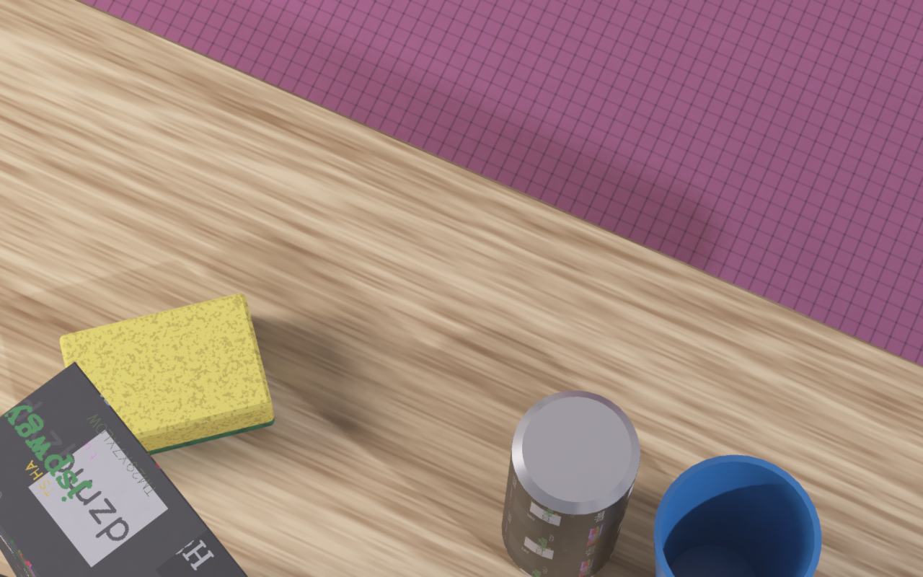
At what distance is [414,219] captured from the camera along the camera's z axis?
1259 mm

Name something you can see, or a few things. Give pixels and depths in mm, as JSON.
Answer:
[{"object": "sponge", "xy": [179, 373], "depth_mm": 1197}]

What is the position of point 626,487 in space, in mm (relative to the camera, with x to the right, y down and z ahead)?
(67, 81, 1081)

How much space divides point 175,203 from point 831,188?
38.21 inches

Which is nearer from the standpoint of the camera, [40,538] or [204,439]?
[40,538]

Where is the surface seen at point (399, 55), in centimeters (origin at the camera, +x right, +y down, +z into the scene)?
(-5.1, -19.1, 215.9)

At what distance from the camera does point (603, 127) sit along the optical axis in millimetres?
2141

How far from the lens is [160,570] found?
914 mm

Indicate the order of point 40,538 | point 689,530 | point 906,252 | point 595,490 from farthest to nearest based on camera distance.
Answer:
1. point 906,252
2. point 689,530
3. point 595,490
4. point 40,538

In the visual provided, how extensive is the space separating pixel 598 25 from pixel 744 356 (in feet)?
3.166

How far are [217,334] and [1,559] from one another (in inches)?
5.57

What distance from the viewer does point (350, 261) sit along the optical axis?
4.105ft

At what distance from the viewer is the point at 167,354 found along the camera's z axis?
1.200 metres

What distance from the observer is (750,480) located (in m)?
1.128

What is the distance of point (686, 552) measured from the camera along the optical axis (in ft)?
3.945

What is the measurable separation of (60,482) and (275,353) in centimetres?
31.8

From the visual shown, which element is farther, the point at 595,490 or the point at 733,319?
the point at 733,319

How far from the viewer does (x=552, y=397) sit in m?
1.092
